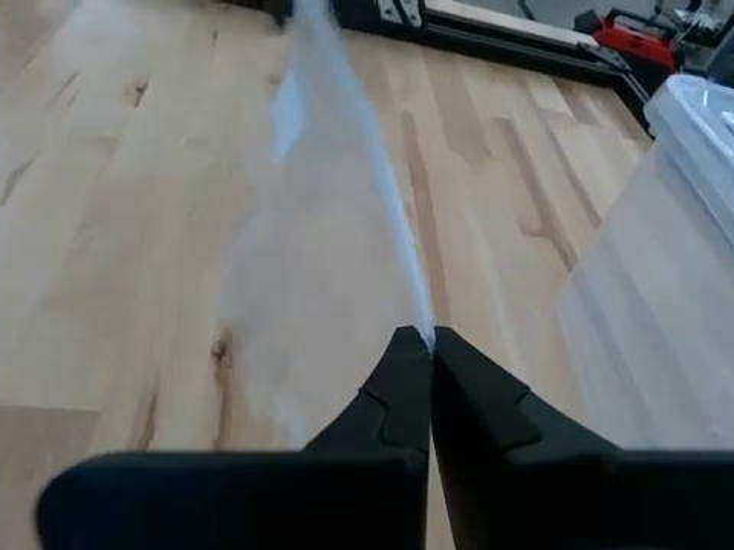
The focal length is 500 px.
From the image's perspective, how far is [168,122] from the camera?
1.261 feet

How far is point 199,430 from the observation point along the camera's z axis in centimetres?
23.5

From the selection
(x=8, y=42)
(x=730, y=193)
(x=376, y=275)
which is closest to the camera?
(x=730, y=193)

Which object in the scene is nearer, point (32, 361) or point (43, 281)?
point (32, 361)

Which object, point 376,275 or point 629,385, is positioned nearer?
point 629,385

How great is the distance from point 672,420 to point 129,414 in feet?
0.835

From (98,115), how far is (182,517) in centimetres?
40.6

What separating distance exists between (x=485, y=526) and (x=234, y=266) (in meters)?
0.260

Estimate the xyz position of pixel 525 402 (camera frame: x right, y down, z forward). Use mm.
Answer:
(23, 18, 70)

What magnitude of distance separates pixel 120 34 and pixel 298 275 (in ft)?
1.049

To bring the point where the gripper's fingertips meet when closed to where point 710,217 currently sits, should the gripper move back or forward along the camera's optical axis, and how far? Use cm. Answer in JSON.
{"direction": "forward", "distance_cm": 9.9}

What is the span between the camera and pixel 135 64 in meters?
0.426

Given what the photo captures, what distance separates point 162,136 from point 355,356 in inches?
8.92

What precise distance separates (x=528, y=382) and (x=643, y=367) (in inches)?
2.58

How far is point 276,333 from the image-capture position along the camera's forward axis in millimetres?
280

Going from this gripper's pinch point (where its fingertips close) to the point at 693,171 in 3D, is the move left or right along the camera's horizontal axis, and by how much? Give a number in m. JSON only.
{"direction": "right", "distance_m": 0.128}

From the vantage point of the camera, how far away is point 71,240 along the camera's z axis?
0.953ft

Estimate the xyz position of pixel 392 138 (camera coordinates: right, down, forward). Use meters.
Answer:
(0.023, -0.121, 0.441)

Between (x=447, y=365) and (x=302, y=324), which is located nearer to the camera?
(x=447, y=365)

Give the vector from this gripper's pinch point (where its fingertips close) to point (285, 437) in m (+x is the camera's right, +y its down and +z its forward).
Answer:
(-0.053, 0.061, 0.133)

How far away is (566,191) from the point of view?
450 millimetres

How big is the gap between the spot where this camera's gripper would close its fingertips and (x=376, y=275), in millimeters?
216

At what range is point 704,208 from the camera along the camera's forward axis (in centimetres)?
21.1

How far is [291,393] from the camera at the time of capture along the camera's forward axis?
258 mm

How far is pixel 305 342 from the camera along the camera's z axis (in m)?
0.279

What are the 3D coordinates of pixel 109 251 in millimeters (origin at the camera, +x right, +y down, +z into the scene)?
(-150, -14, 292)

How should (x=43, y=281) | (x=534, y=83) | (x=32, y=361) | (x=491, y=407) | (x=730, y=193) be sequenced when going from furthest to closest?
1. (x=534, y=83)
2. (x=43, y=281)
3. (x=32, y=361)
4. (x=730, y=193)
5. (x=491, y=407)
